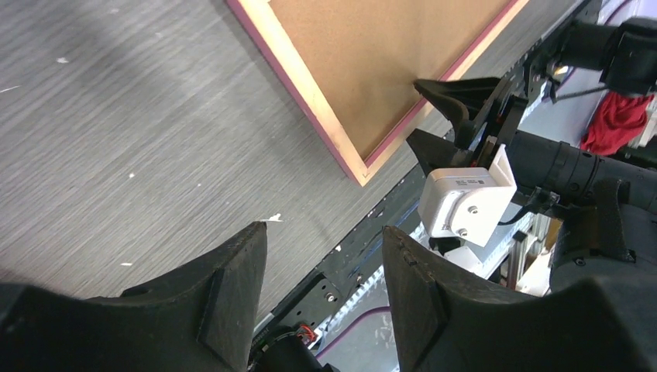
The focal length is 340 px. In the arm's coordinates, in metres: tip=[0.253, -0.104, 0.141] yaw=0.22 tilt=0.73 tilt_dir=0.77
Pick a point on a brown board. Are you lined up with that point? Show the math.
Brown board: pixel (348, 49)
Spot straight below the gripper: (214, 141)
Offset right in the image ≈ 0.116 m
Offset up in the image ≈ 0.053 m
Image right, in the arm's axes = (cos(yaw), sin(yaw)) = (cos(0.22), sin(0.22)) = (0.976, 0.218)
Image up, in the arm's axes = (-sin(yaw), cos(yaw)) = (-0.218, 0.976)
Move = offset right × image right + offset up × image up = 0.116 × (0.976, 0.218) + 0.053 × (-0.218, 0.976) = (0.102, 0.077) m
Goal = tip + move = (0.253, -0.104) + (0.102, 0.077) = (0.355, -0.027) m
Distance to move = √(0.102² + 0.077²) = 0.128 m
Lined up (within 0.02 m)? 0.128 ≥ 0.02, so no
